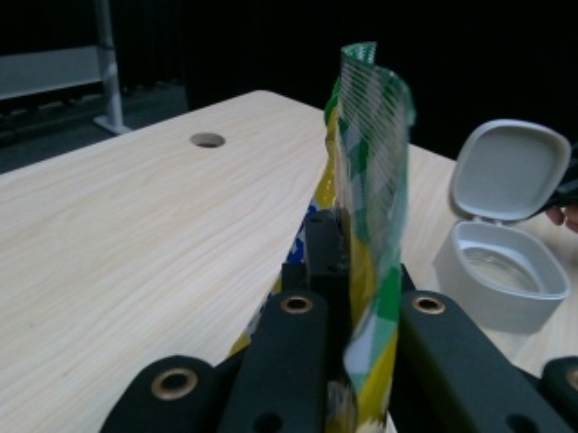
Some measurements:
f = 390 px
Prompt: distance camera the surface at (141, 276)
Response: Relative to the camera, the surface at (141, 276) sits at a depth of 13.6 inches.

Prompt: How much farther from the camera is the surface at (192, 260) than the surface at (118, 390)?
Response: Subtracting the depth of the surface at (118, 390) from that of the surface at (192, 260) gives 4.2 inches.

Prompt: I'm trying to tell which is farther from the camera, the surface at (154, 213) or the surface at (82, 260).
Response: Ranking the surface at (154, 213) and the surface at (82, 260) by depth, the farther comes out as the surface at (154, 213).

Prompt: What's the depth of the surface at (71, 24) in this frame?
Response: From the viewpoint of this photo, the surface at (71, 24) is 66.7 inches away.

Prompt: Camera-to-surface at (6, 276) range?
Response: The distance from the camera to the surface at (6, 276) is 12.7 inches.

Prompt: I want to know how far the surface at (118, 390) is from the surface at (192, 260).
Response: distance from the surface at (118, 390) to the surface at (192, 260) is roughly 5.2 inches

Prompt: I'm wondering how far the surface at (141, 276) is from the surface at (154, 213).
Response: The segment joining the surface at (154, 213) and the surface at (141, 276) has a length of 3.6 inches.

